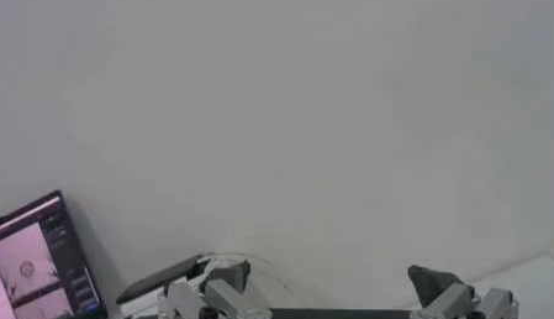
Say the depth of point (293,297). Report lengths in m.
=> Somewhere near 0.737 m.
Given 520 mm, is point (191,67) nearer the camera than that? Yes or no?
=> no
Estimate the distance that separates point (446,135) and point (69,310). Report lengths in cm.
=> 73.5 cm or so.
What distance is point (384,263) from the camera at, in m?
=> Roughly 0.691 m from the viewpoint.
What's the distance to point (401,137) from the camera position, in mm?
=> That's 647 mm.
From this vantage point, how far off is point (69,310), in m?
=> It's 0.768 m away.
